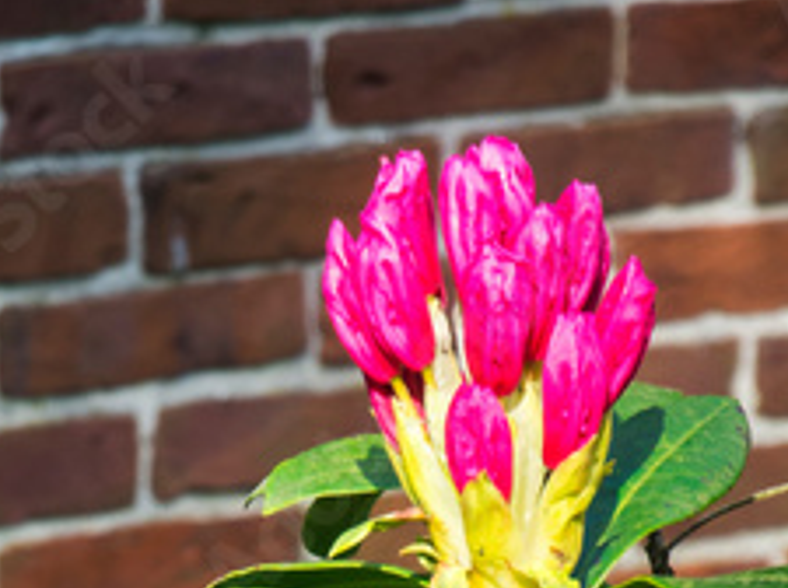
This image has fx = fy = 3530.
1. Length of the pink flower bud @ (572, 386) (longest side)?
The maximum extent of the pink flower bud @ (572, 386) is roughly 0.042 m.
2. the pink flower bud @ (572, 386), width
The real width of the pink flower bud @ (572, 386) is roughly 0.019 m.
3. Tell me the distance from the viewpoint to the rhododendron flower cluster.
The z-distance from the camera to the rhododendron flower cluster is 0.955 m.
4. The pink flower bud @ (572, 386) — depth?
The distance from the camera to the pink flower bud @ (572, 386) is 0.955 m.
